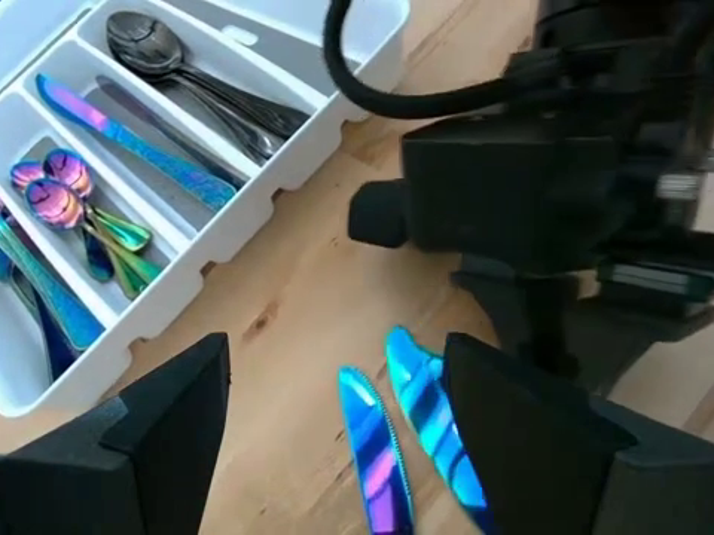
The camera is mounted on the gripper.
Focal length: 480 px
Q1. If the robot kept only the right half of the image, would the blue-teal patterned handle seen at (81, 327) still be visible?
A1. No.

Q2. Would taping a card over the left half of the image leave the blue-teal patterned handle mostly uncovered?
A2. No.

